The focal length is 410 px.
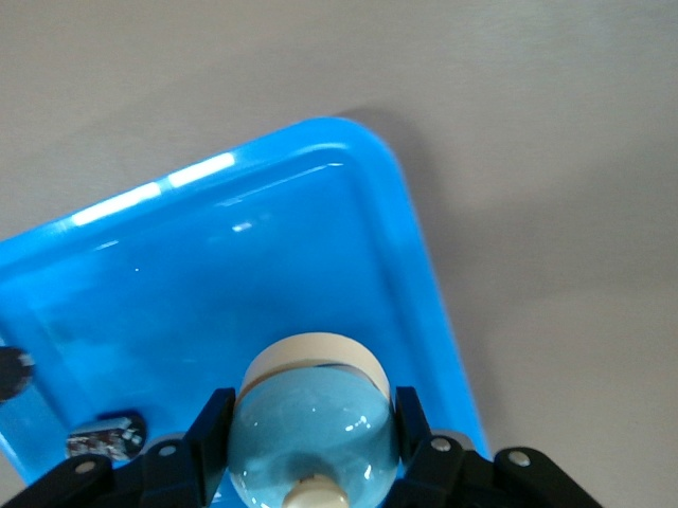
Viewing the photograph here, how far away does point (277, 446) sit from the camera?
4.62 inches

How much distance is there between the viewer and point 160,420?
0.965 feet

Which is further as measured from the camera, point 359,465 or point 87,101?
point 87,101

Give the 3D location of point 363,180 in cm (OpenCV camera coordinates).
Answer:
(1.1, -3.6, 19.7)

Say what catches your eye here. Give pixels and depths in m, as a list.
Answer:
- blue bell (313, 433): 0.118 m

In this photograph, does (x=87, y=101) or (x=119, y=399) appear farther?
(x=119, y=399)

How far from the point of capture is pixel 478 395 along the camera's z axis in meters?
0.258

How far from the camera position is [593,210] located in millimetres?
211

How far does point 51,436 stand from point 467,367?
0.291m

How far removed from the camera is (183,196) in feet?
0.693

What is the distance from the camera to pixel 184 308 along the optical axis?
261mm

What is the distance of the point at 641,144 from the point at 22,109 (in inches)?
13.30

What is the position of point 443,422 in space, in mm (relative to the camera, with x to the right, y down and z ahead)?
(59, 97, 237)

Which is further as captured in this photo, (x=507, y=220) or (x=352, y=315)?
(x=352, y=315)

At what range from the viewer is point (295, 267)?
24.1 centimetres

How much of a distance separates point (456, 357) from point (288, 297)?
10.2cm

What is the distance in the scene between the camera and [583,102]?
196 mm

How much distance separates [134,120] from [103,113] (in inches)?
0.75
